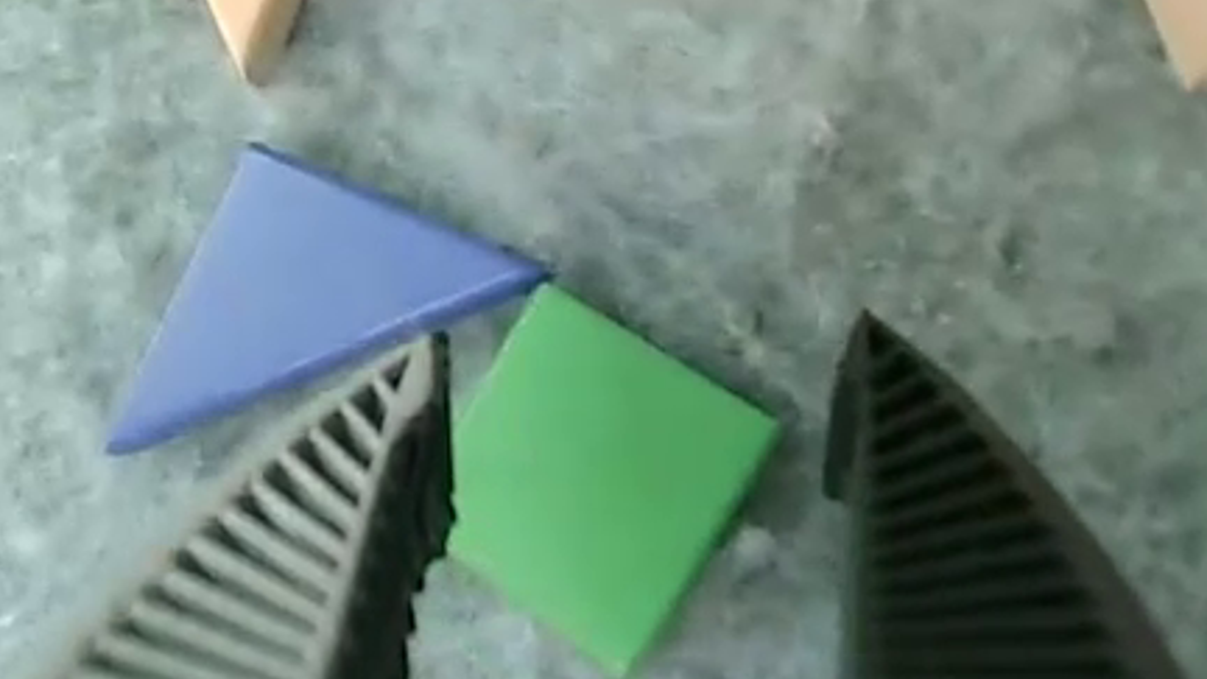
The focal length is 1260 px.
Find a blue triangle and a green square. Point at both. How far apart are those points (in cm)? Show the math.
Blue triangle: at (311, 278), depth ≈ 16.7 cm
Green square: at (604, 462), depth ≈ 14.9 cm
Offset in the image plane ≈ 4.4 cm
Depth offset = 16.7 - 14.9 = 1.8 cm
Straight-line distance = √(offset in the image plane² + depth offset²) = √(4.4² + 1.8²) = 4.8 cm
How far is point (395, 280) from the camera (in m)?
0.164
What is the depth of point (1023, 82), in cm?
15.4
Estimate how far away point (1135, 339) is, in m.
0.146
